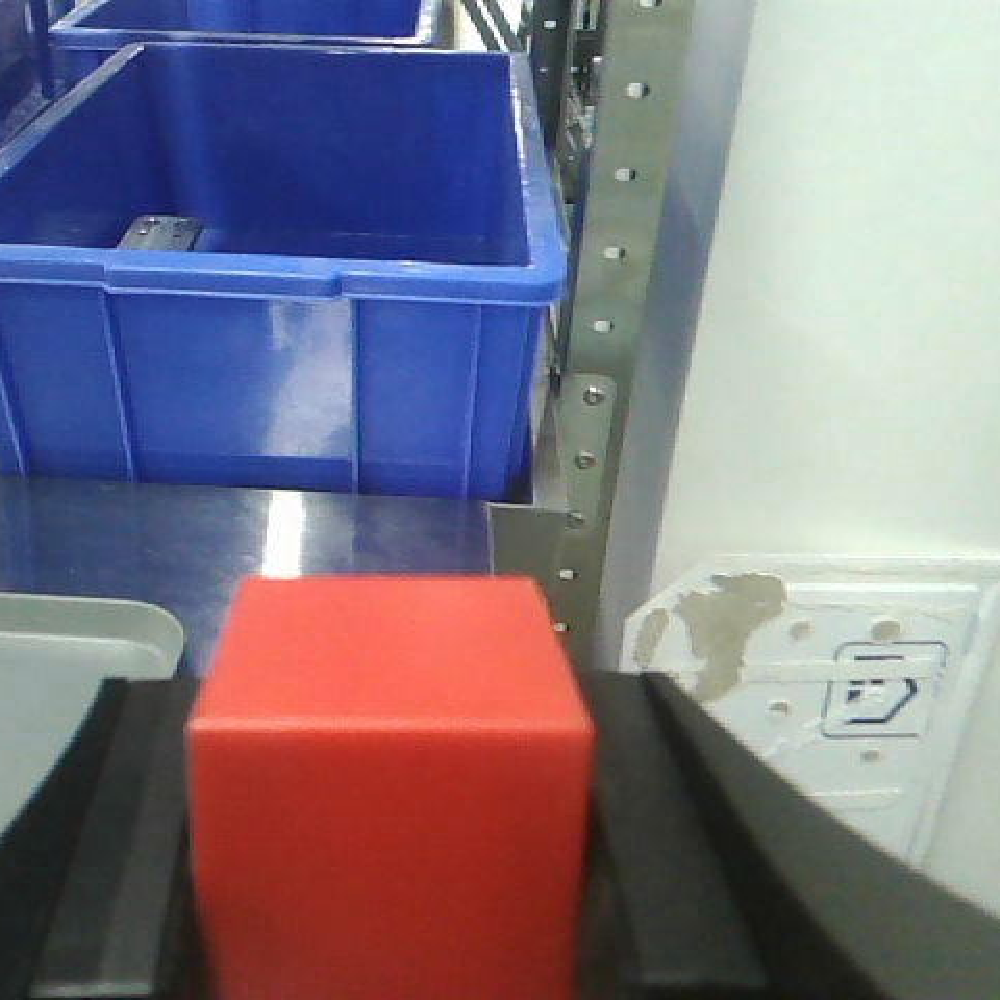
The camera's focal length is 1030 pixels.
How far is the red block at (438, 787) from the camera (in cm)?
8.2
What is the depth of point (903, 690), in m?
0.891
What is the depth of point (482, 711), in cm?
8.2
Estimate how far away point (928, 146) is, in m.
0.697
